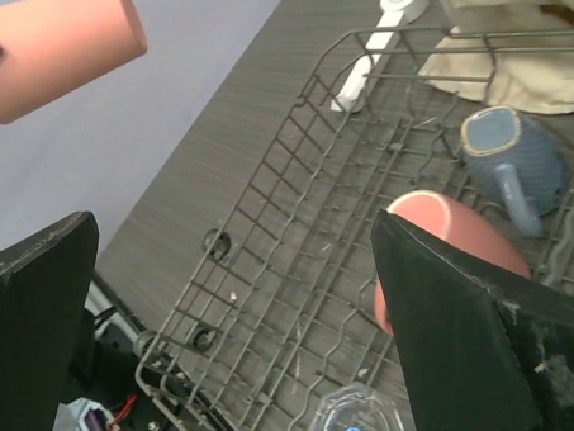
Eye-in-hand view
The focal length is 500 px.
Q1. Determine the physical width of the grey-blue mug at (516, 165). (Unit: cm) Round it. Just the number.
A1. 7

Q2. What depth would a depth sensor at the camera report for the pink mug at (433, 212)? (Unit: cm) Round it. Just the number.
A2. 34

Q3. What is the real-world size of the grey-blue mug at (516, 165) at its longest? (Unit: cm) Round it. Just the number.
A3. 10

